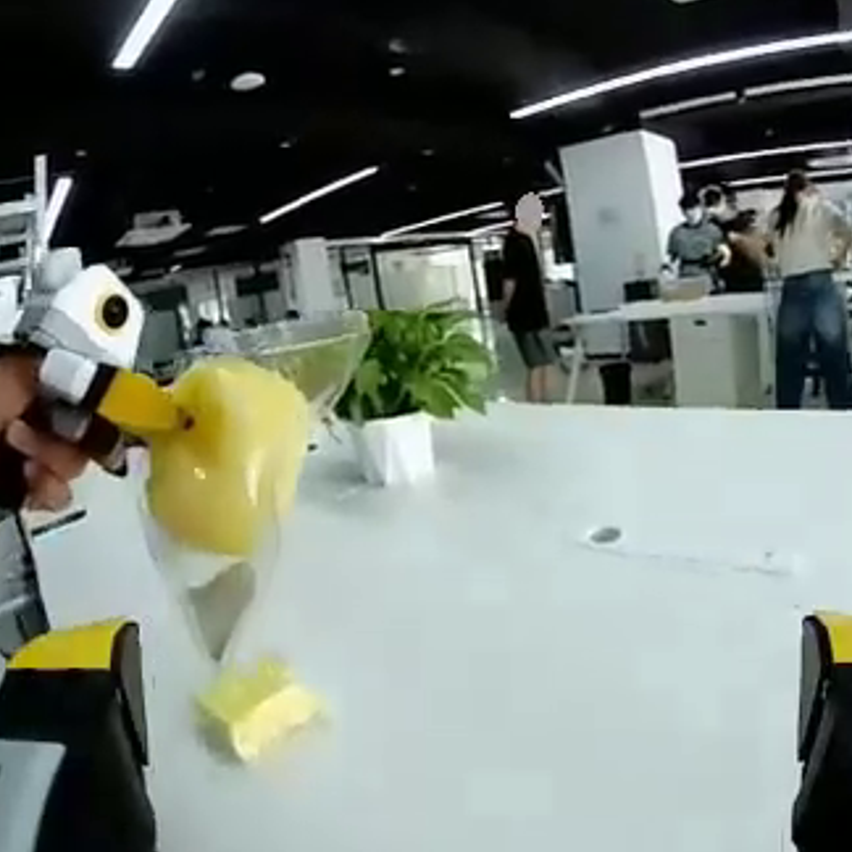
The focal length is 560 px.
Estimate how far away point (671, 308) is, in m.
3.17
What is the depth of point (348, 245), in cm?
590.0
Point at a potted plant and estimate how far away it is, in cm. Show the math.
Pixel: (424, 369)
Edges: (384, 484), (444, 309)
Apparent size = √((444 − 384)² + (484 − 309)²) = 185 px
Actual size ≈ 32.5 cm
Distance = focal length × actual size / apparent size = 560 × 32.5 / 185 = 98.4 cm
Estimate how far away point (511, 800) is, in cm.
29.5
